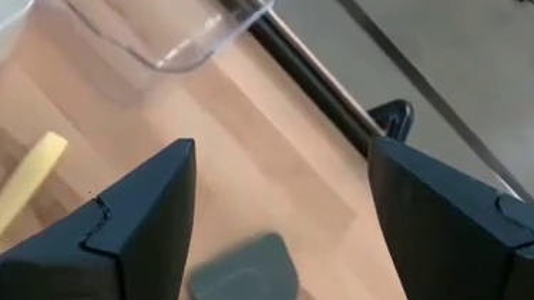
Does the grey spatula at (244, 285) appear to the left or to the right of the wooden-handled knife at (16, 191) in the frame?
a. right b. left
a
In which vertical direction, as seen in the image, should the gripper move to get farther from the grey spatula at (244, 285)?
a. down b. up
b
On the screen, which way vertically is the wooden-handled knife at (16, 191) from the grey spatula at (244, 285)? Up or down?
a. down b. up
b
